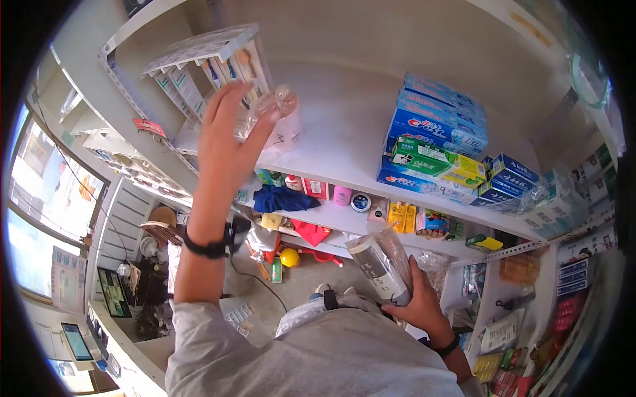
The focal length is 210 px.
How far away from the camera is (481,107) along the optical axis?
312 millimetres

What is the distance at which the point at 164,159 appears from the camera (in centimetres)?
121.0

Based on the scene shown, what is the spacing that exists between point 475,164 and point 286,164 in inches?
14.95

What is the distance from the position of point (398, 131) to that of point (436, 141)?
3.15 inches

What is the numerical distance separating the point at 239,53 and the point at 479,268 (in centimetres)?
144.4

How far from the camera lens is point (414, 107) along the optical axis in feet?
0.994

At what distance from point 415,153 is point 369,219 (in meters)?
0.461

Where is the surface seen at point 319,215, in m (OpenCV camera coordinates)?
(-0.003, 0.042, 0.751)

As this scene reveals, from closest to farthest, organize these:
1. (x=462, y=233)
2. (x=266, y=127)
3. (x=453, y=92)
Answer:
1. (x=266, y=127)
2. (x=453, y=92)
3. (x=462, y=233)

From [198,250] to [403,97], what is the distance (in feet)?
1.396

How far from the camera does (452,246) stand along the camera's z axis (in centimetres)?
88.3

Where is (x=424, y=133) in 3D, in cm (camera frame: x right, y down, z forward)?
(19.6, -13.3, 33.2)

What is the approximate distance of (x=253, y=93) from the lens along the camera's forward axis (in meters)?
0.369

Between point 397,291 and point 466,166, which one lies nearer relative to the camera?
point 466,166

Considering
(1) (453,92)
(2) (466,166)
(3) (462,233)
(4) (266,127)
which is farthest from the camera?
(3) (462,233)

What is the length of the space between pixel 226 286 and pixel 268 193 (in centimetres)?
147.4

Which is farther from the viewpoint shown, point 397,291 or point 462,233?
point 462,233

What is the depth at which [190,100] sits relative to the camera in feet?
1.188

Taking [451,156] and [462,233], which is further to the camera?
[462,233]

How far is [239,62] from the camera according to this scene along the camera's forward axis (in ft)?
1.003

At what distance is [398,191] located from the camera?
399 mm

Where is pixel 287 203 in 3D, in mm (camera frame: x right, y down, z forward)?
(-119, -3, 737)

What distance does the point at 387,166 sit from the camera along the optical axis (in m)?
0.346
